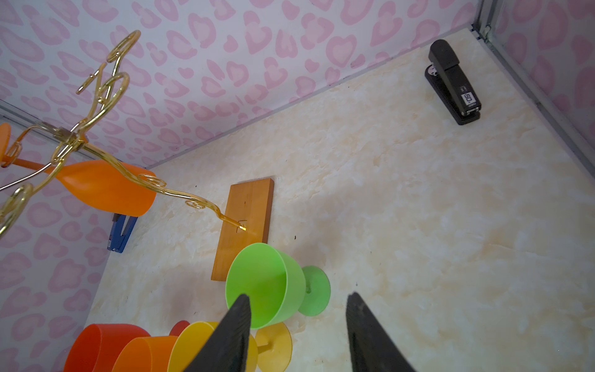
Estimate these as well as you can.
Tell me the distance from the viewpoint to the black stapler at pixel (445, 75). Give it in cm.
36.9 cm
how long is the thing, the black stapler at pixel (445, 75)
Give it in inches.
5.9 in
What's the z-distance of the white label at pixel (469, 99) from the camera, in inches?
13.5 in
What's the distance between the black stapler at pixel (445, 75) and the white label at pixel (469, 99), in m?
0.062 m
